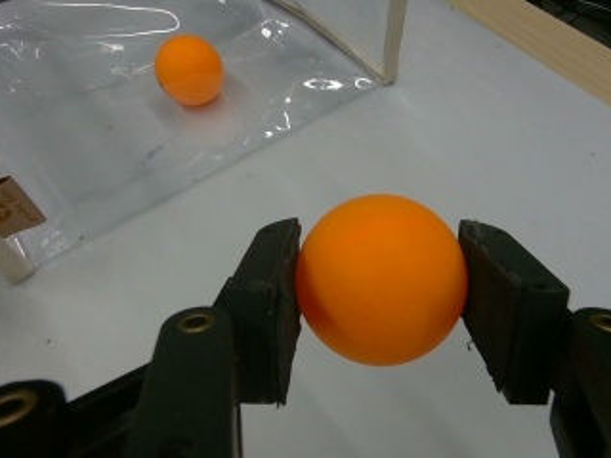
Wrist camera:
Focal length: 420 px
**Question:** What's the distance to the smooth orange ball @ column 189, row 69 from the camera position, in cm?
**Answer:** I'd say 24.1 centimetres.

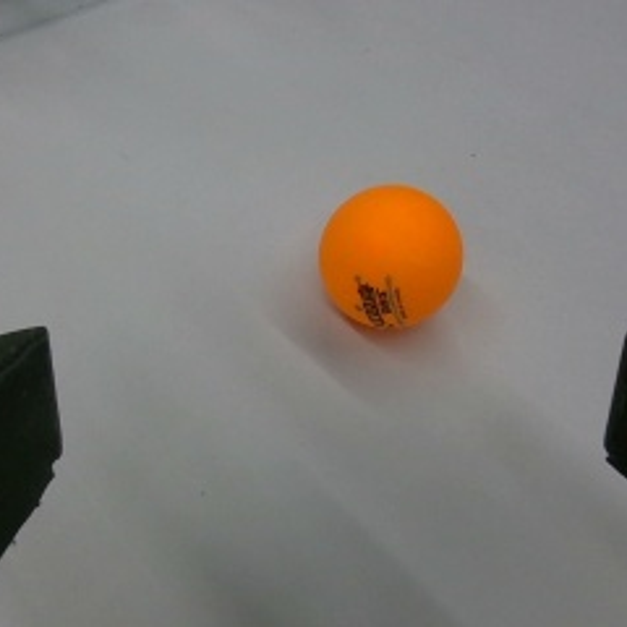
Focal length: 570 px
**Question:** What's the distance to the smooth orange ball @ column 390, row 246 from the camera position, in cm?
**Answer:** I'd say 14.4 centimetres.

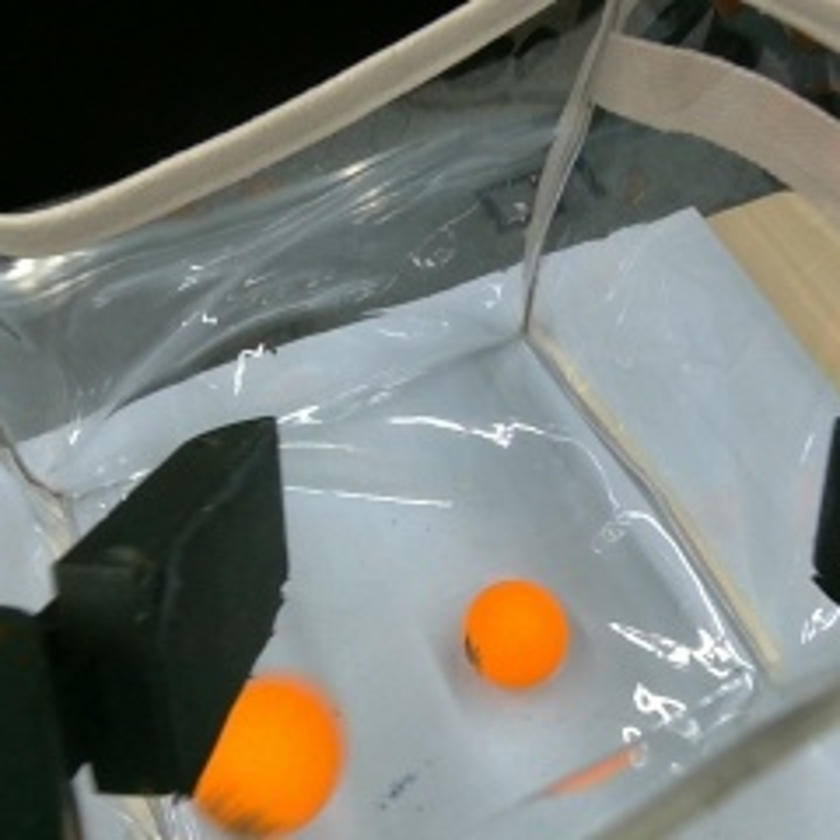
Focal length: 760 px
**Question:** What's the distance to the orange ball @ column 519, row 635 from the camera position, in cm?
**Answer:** I'd say 28.8 centimetres.

